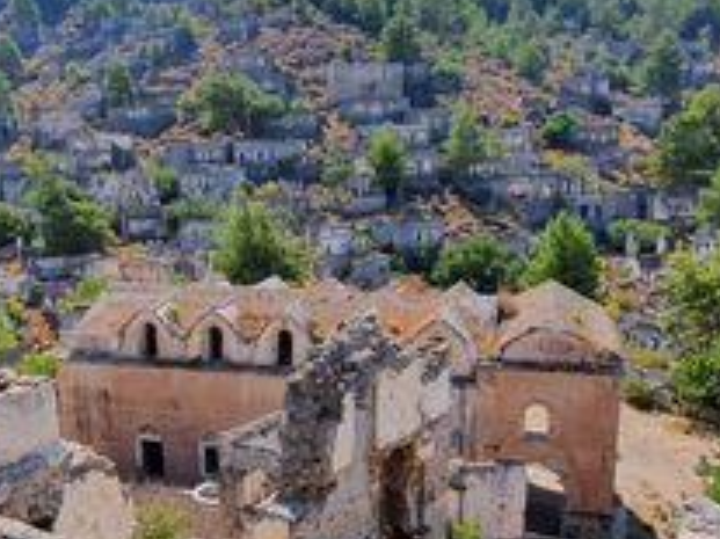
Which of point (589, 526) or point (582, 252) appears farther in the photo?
point (582, 252)

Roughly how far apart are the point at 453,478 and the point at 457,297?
12022mm

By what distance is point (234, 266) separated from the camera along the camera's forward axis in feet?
193

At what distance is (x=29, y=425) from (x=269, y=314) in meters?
16.0

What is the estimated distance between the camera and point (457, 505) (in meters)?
23.6

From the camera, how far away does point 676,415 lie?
44.5 m

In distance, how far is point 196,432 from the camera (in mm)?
30403

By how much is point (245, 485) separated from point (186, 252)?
2198 inches

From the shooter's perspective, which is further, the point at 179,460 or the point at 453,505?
the point at 179,460

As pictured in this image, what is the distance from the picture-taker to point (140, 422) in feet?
101

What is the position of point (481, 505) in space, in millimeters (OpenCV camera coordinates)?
(2644, 5317, 24002)

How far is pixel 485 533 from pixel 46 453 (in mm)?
12285

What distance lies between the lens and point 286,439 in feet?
52.0

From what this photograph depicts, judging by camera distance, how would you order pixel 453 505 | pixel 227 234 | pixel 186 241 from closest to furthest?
pixel 453 505 → pixel 227 234 → pixel 186 241

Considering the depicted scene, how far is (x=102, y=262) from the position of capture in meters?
68.9

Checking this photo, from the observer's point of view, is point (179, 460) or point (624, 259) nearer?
point (179, 460)

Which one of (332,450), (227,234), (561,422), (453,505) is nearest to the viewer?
(332,450)

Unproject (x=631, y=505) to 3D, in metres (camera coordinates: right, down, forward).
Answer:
(8.05, 7.20, 33.04)

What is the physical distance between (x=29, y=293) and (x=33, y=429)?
2117 inches

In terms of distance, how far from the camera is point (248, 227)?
59700 millimetres

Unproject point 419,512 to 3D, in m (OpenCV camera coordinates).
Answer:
(1.05, 4.58, 19.94)

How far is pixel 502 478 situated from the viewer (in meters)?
24.0

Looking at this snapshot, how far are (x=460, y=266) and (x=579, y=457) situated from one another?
3818 centimetres
